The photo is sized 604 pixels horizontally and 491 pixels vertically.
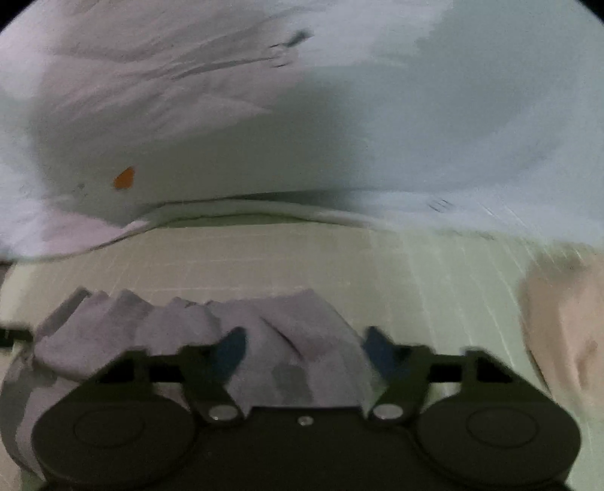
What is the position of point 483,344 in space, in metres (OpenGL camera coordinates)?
(0.152, -0.074, -0.202)

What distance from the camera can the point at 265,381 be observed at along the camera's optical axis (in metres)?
0.17

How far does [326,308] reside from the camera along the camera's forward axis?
233 mm

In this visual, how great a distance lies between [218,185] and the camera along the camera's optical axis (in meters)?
0.34

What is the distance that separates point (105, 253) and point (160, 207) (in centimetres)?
11.3

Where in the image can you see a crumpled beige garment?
(566,321)

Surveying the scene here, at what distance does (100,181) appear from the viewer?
31.8cm

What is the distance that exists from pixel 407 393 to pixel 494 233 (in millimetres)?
337

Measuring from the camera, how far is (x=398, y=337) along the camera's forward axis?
8.65 inches

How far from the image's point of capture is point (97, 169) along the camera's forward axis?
29.8 cm

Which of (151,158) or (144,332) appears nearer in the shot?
(144,332)

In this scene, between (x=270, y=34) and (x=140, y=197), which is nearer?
(x=270, y=34)

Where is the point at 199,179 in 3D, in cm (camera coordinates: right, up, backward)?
(-14.1, 10.4, -33.5)

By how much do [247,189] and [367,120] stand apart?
17.4 cm

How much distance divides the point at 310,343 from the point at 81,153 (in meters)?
0.39

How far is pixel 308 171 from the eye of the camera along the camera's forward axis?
0.33 meters

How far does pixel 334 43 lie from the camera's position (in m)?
0.21

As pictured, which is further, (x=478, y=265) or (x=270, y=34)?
(x=478, y=265)
